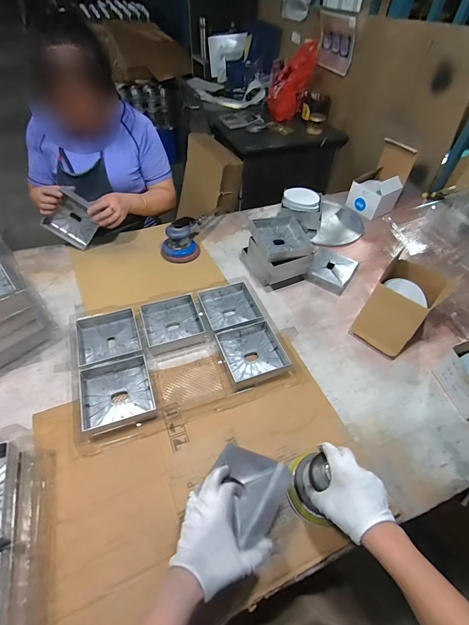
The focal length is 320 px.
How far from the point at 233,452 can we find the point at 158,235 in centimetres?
76.9

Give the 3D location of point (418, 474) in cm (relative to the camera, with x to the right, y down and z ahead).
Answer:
(35.8, 31.5, 61.5)

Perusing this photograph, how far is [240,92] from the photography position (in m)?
2.32

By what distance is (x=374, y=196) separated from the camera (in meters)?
1.21

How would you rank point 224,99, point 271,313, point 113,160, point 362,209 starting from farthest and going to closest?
point 224,99 > point 362,209 > point 113,160 > point 271,313

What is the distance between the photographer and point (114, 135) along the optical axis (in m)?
1.03

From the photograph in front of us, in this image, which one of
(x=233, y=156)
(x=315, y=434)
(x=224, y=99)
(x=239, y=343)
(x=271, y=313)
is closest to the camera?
(x=315, y=434)

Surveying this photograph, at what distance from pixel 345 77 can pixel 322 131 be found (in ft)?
1.28

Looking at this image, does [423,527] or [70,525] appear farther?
[423,527]

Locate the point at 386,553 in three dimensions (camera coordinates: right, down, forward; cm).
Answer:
(20.2, 31.9, 42.0)

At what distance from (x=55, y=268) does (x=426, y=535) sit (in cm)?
153.7

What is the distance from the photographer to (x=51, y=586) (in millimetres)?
476

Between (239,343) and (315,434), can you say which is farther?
(239,343)

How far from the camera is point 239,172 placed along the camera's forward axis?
1.71m

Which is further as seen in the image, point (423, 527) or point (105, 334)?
point (423, 527)

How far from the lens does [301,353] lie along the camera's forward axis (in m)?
0.78

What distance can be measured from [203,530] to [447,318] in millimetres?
832

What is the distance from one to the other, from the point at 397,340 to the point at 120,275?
77.7 centimetres

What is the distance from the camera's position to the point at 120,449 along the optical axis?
0.61 metres

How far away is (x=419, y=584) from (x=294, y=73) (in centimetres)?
239.6

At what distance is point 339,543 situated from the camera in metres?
0.52

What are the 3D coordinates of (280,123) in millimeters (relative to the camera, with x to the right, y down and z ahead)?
(292, -1196, 1994)

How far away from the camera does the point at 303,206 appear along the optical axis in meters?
1.09
